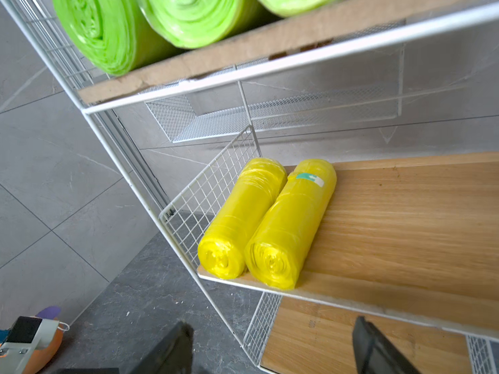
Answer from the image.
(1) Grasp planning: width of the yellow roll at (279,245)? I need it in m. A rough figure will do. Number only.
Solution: 0.05
